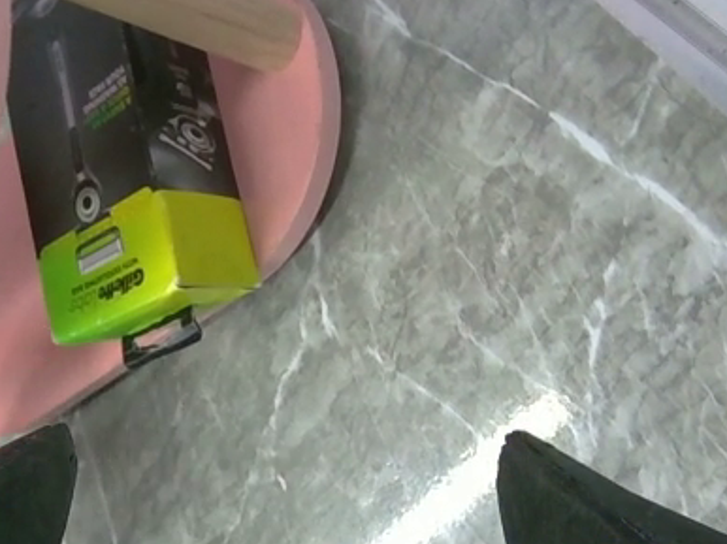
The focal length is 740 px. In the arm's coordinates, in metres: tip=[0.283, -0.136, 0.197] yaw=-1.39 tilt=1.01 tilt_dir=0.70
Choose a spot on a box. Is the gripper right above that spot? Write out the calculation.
Box: at (130, 187)
Going straight down, the gripper lands at: (588, 383)
Error right in the picture ≈ -0.174 m
Error up in the picture ≈ 0.085 m
Picture right, in the arm's axes = (cos(yaw), sin(yaw)) = (cos(-1.39), sin(-1.39)) = (0.180, -0.984)
Picture up, in the arm's axes = (-sin(yaw), cos(yaw)) = (0.984, 0.180)
Move = error right · picture right + error up · picture up = -0.174 · (0.180, -0.984) + 0.085 · (0.984, 0.180) = (0.052, 0.187) m
Goal = tip + move = (0.283, -0.136) + (0.052, 0.187) = (0.335, 0.051) m
Length of the move = √(0.052² + 0.187²) = 0.194 m
Lined up (within 0.02 m)? 0.194 ≥ 0.02, so no
